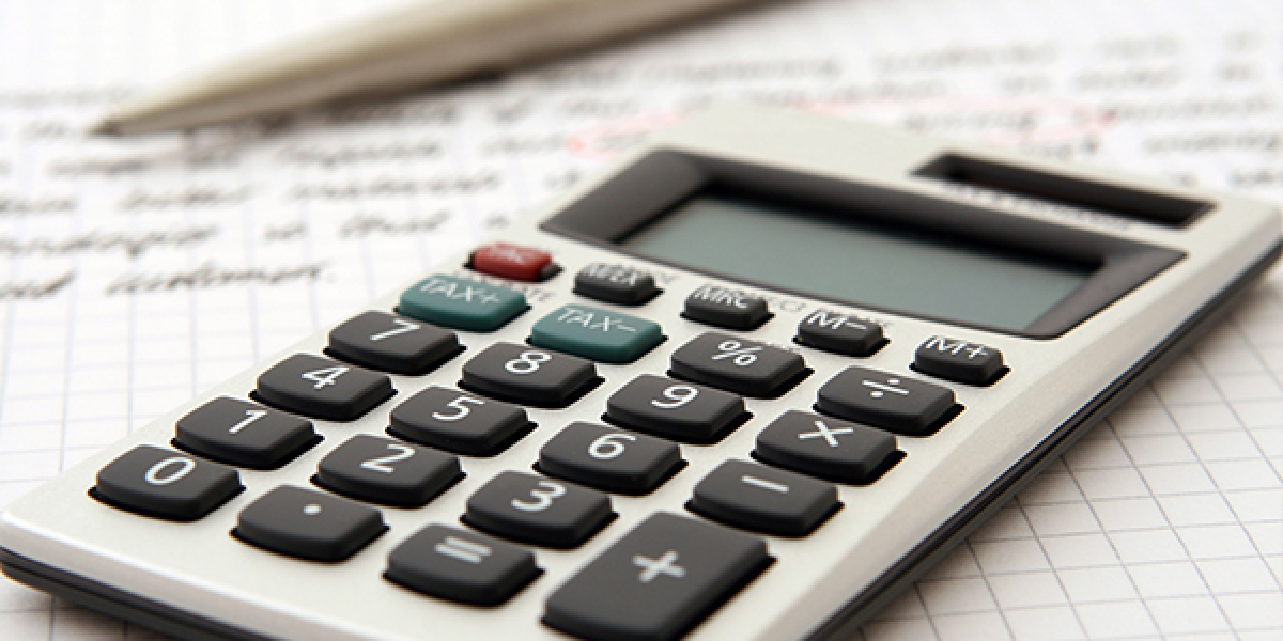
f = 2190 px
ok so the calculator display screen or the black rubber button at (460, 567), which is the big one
the calculator display screen

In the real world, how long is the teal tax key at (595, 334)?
around 0.011 metres

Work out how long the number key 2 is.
around 0.011 metres

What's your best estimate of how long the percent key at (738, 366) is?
around 0.011 metres

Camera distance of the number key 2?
around 0.166 metres

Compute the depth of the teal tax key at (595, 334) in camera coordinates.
around 0.186 metres

